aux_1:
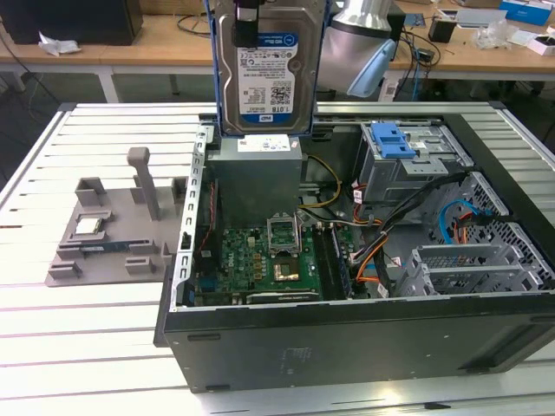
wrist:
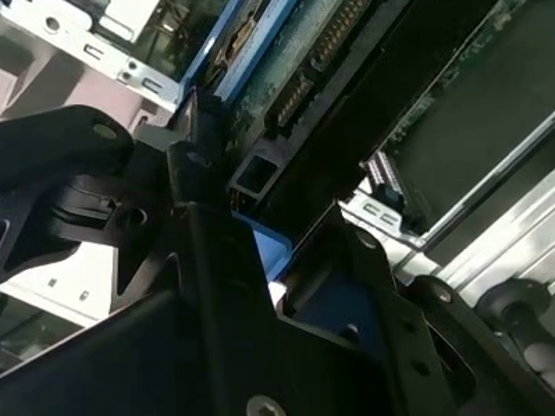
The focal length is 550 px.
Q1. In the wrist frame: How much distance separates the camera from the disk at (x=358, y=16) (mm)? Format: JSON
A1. {"result_mm": 116}

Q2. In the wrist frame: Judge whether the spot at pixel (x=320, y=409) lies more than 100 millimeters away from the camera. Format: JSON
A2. {"result": false}

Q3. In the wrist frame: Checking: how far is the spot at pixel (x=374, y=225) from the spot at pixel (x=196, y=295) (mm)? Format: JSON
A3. {"result_mm": 309}

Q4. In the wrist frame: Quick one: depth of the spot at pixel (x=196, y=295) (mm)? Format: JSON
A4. {"result_mm": 82}

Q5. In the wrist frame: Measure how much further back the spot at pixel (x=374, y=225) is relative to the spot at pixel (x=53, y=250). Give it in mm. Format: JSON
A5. {"result_mm": 277}

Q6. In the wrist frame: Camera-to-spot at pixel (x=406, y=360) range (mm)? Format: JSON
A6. {"result_mm": 93}

